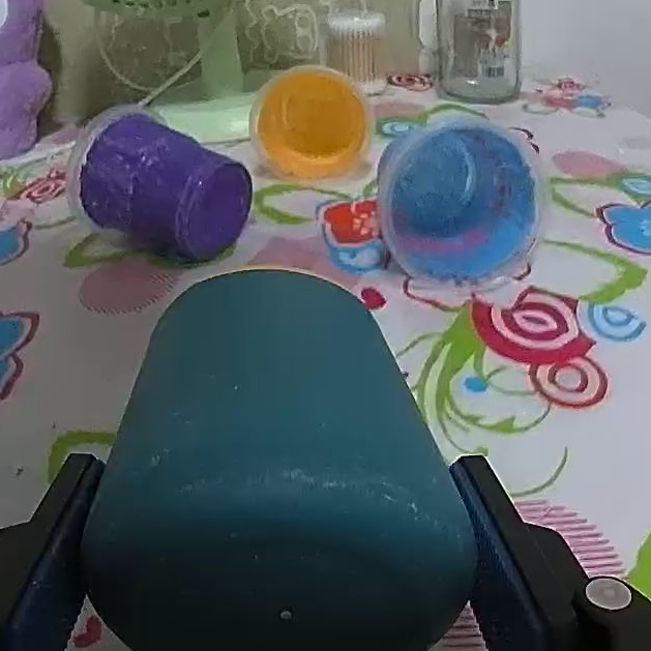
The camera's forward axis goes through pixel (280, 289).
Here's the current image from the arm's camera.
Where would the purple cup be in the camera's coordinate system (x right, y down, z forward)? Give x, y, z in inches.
-2.6, -2.4, 12.3
